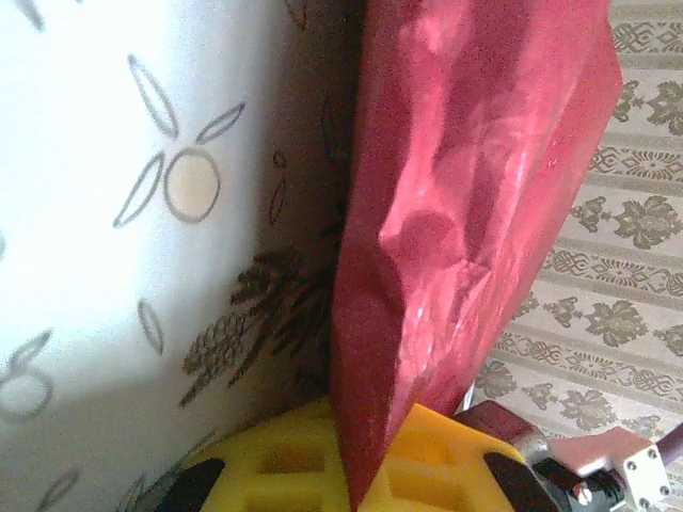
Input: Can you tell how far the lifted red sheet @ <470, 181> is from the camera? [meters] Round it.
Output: approximately 0.06 meters
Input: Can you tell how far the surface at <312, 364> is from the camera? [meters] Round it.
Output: approximately 0.10 meters
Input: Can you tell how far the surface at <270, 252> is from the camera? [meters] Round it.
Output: approximately 0.07 meters
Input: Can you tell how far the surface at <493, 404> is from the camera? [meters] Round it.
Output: approximately 0.18 meters
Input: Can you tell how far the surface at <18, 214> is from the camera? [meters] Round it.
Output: approximately 0.04 meters
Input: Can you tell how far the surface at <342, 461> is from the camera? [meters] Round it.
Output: approximately 0.06 meters
